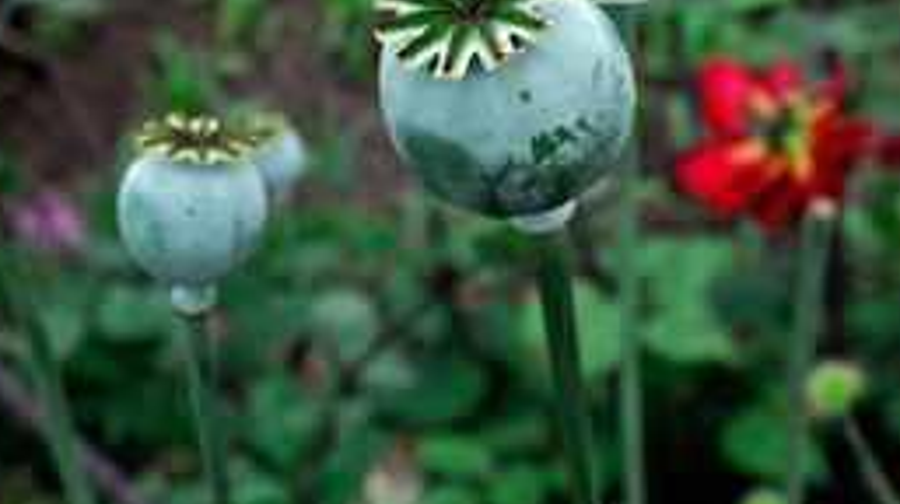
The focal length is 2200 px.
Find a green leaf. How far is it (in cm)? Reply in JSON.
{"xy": [765, 446], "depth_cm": 75.8}
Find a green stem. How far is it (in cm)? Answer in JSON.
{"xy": [632, 313], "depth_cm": 59.1}
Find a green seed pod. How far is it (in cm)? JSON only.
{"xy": [502, 82], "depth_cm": 40.7}
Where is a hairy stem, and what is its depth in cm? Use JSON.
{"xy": [576, 439], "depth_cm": 45.2}
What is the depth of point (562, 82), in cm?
40.9
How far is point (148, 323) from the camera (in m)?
0.739
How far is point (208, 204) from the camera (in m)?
0.475
